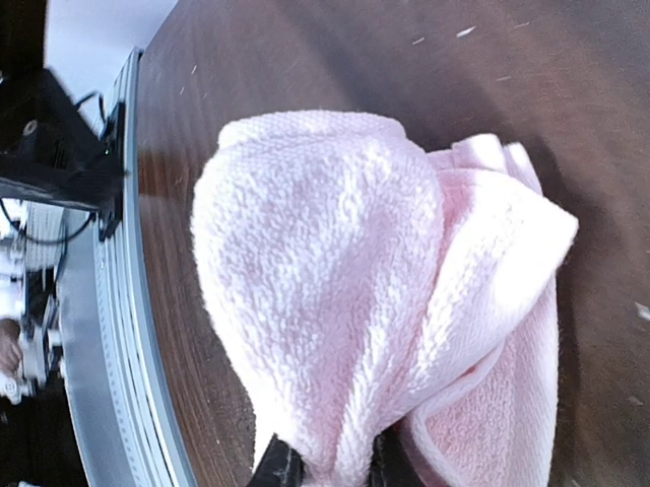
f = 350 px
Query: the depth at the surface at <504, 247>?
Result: About 7.7 centimeters from the camera.
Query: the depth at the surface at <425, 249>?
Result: About 7.5 centimeters from the camera.
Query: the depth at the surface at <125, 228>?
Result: About 31.3 centimeters from the camera.
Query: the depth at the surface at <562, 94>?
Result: About 9.2 centimeters from the camera.
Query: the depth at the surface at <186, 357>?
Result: About 21.5 centimeters from the camera.
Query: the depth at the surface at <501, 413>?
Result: About 8.4 centimeters from the camera.
